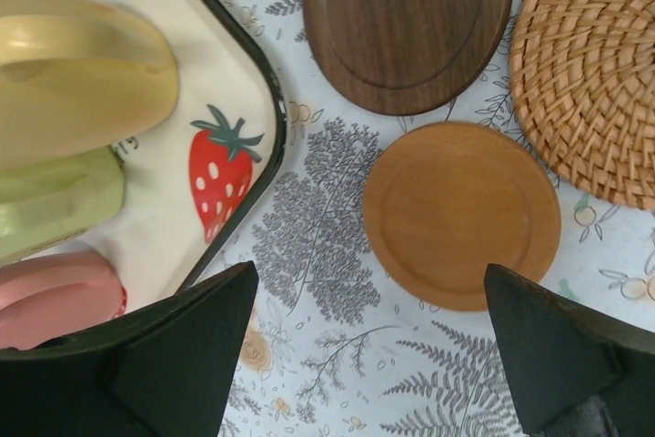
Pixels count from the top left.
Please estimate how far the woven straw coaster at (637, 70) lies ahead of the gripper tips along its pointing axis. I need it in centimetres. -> Roughly 4.2 centimetres
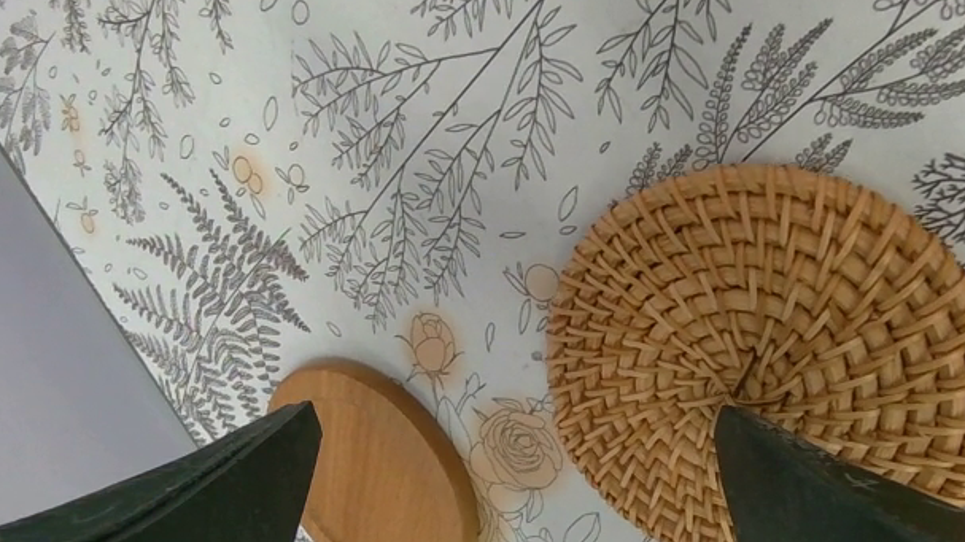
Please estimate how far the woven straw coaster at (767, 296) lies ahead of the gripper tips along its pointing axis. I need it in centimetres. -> Roughly 1.3 centimetres
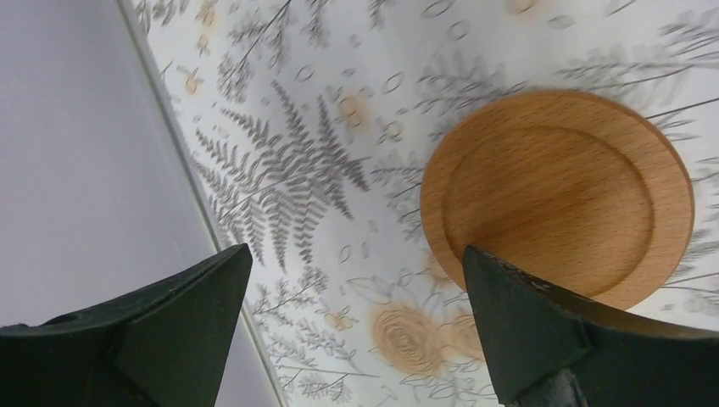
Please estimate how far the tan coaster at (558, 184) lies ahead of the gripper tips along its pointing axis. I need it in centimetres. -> Roughly 0.6 centimetres
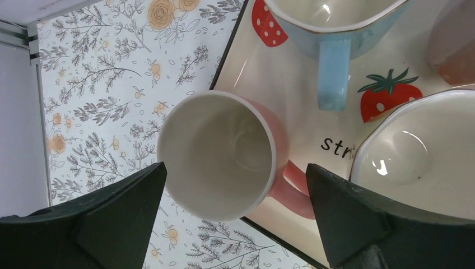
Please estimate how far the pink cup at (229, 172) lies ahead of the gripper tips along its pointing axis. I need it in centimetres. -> Roughly 3.6 centimetres
